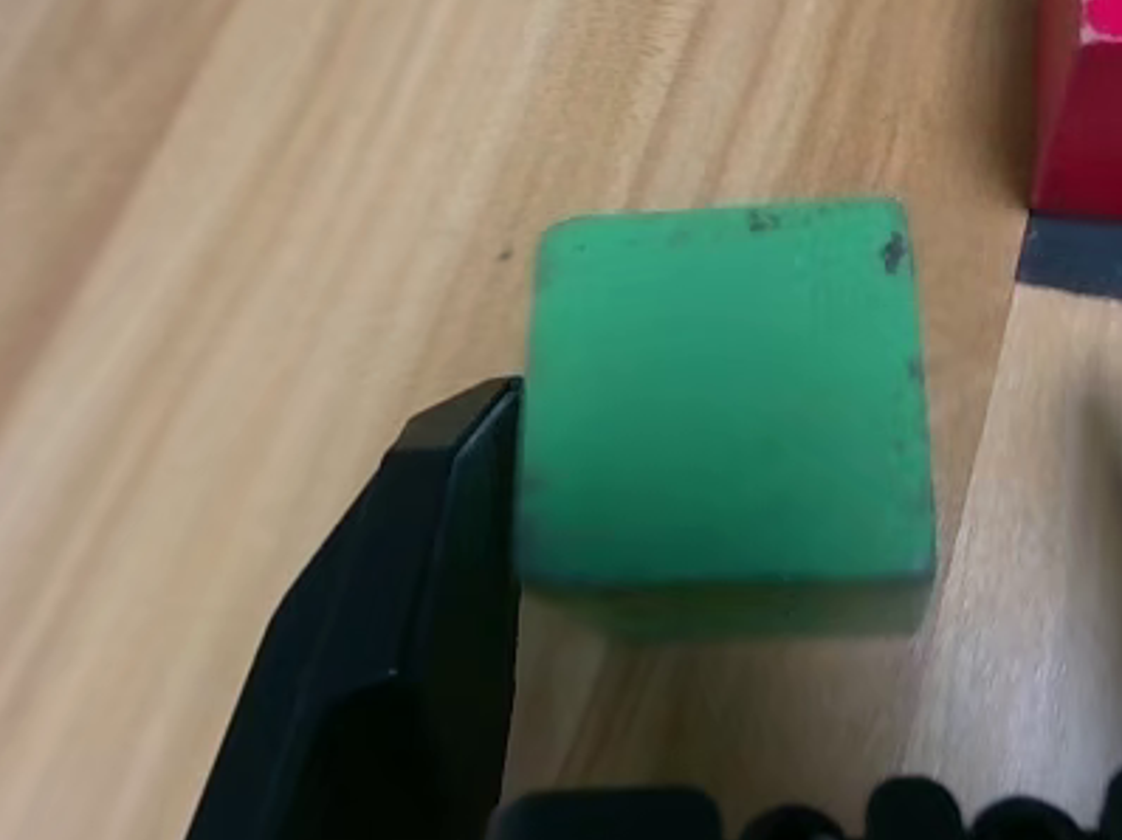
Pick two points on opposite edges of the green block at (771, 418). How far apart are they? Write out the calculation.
Actual span ≈ 4.1 cm
Endpoints: (519, 424), (925, 415)
Span in the image = √((925 − 519)² + (424 − 415)²) = 406 px
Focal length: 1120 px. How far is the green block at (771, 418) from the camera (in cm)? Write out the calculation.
Distance = focal length × actual span ÷ span in the image = 1120 × 4.1 ÷ 406 = 11.3 cm
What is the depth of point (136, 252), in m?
0.175
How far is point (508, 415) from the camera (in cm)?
11.6
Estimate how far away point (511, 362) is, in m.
0.160
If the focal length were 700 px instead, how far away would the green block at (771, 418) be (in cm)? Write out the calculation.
Distance = focal length × actual span ÷ span in the image = 700 × 4.1 ÷ 406 = 7.1 cm
